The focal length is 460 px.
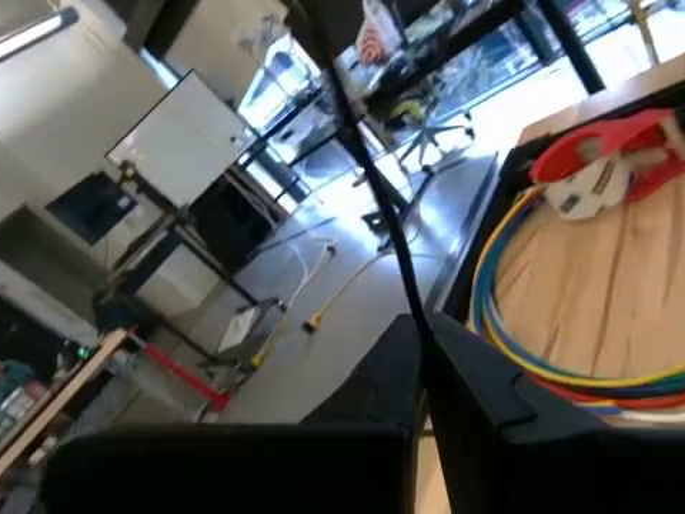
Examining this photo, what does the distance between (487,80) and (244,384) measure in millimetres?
2675

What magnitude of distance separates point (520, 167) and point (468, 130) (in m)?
2.854

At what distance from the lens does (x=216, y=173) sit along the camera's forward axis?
4297mm

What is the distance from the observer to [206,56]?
160.82 inches

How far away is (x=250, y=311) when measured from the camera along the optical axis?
338.5 cm

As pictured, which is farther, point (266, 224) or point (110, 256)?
point (266, 224)

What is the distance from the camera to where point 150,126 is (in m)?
4.039

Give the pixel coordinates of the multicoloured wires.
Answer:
(590, 381)

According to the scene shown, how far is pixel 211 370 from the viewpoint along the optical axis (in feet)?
10.755

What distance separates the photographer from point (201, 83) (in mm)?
4259

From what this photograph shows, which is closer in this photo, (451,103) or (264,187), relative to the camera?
(451,103)

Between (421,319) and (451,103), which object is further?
(451,103)

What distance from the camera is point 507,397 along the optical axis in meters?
0.063

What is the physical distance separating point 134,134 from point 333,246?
1945 millimetres

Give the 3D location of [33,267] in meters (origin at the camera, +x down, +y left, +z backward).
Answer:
(0.083, 2.336, -3.620)

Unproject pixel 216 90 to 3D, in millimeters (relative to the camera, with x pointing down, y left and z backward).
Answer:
(-1516, 1147, -4295)

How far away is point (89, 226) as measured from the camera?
284.3 centimetres

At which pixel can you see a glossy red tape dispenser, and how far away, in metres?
(610, 156), 0.405 metres

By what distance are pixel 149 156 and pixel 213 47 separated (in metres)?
1.071
